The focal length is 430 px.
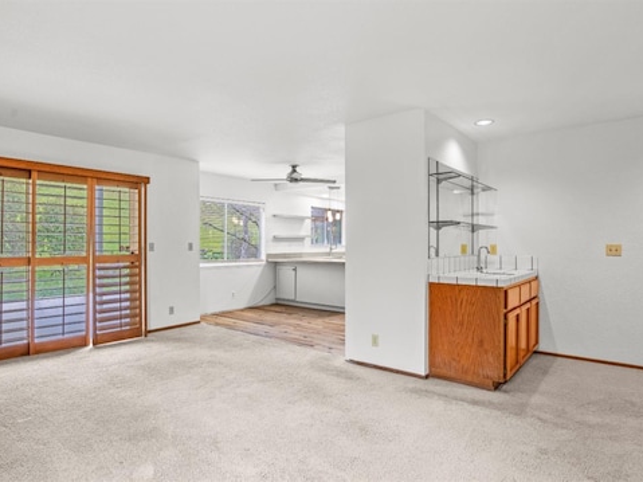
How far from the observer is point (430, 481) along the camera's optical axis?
2.19m

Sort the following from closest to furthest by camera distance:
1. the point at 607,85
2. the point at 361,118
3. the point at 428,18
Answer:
the point at 428,18
the point at 607,85
the point at 361,118

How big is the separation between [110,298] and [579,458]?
452 centimetres

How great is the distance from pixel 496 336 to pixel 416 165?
5.07ft

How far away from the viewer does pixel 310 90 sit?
3.27 m

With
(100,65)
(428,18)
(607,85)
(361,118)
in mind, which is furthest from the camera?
(361,118)

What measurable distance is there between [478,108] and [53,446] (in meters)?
4.00

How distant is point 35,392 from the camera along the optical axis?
10.4ft

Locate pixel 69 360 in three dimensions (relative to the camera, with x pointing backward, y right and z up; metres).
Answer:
(-4.05, -2.51, -1.19)

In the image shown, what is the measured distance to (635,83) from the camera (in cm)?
335

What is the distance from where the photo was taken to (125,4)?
2.02 m

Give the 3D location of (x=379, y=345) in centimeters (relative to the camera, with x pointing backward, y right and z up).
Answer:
(-405, 53, -98)

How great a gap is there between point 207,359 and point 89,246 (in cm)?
187

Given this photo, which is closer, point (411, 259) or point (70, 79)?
point (70, 79)

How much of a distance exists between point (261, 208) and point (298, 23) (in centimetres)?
574

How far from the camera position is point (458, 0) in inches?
83.8

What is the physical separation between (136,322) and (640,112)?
18.4 ft

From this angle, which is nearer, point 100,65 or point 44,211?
point 100,65

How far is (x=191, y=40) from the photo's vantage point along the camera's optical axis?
2.42 m

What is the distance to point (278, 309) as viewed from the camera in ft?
24.3

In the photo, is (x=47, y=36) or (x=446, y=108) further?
(x=446, y=108)

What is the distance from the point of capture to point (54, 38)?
2303 millimetres

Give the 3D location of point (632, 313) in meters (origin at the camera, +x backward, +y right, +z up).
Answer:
(-4.28, 2.90, -0.68)
